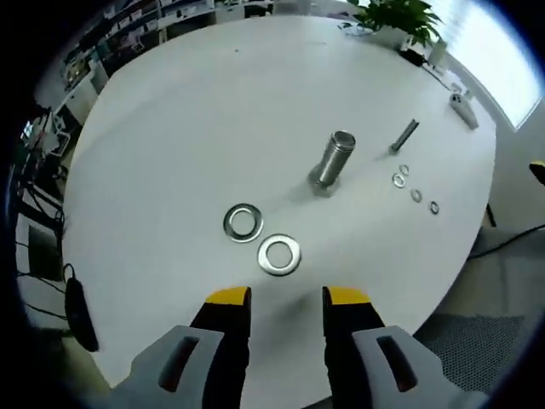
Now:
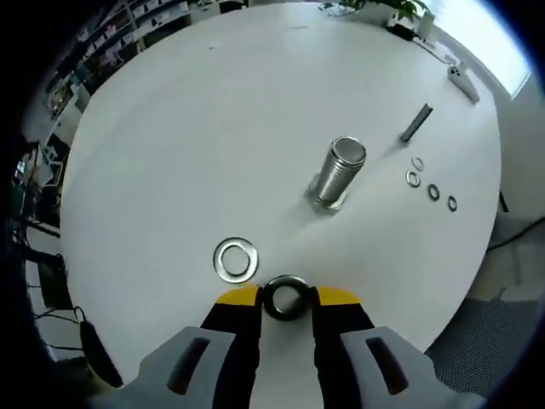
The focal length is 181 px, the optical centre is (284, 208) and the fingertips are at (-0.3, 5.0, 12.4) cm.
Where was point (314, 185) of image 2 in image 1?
[316, 170]
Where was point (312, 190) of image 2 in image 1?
[314, 174]
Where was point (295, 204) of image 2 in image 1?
[298, 184]
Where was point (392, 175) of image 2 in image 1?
[381, 176]
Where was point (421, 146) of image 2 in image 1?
[409, 155]
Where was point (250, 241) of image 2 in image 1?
[257, 208]
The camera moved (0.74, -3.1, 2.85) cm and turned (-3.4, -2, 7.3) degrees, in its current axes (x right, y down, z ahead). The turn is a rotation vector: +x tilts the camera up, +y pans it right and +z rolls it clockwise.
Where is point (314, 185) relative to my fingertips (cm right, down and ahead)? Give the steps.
Same point in image 1: (316, 170)
Lens distortion: small
Corrected for the turn = (316, 170) rotated by (3.4, 2, -7.3) degrees = (317, 154)
Shift in y = 154 − 185 = -31 px
Pixels from centre = 154 − 208 = -54 px
Depth = (focal length × move down − pixels from centre × move ahead) ÷ shift = (181 × (-3.1) − (-54) × 2.85) ÷ (-31) = (-561.1 − (-153.9)) ÷ (-31) = -407.2 ÷ (-31) = 13.1 cm
Right of the camera = (x − centre x) × depth ÷ focal length = (314 − 284) × 13.1 ÷ 181 = 2.2 cm
Down from the camera = (y − centre y) × depth ÷ focal length = (185 − 208) × 13.1 ÷ 181 = -1.7 cm
Offset = (right, down, depth) − fingertips = (2.2, -1.7, 13.1) − (-0.3, 5.0, 12.4) = (2.5, -6.7, 0.7) cm
Between the fingers? no
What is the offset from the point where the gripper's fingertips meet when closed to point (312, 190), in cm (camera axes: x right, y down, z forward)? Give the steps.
Same point in image 1: (314, 174)
Lens distortion: small
Corrected for the turn = (314, 174) rotated by (3.4, 2, -7.3) degrees = (316, 158)
Shift in y = 158 − 190 = -32 px
Pixels from centre = 158 − 208 = -50 px
Depth = (focal length × move down − pixels from centre × move ahead) ÷ shift = (181 × (-3.1) − (-50) × 2.85) ÷ (-32) = (-561.1 − (-142.5)) ÷ (-32) = -418.6 ÷ (-32) = 13.1 cm
Right of the camera = (x − centre x) × depth ÷ focal length = (312 − 284) × 13.1 ÷ 181 = 2.0 cm
Down from the camera = (y − centre y) × depth ÷ focal length = (190 − 208) × 13.1 ÷ 181 = -1.3 cm
Offset = (right, down, depth) − fingertips = (2.0, -1.3, 13.1) − (-0.3, 5.0, 12.4) = (2.3, -6.3, 0.7) cm
Between the fingers? no
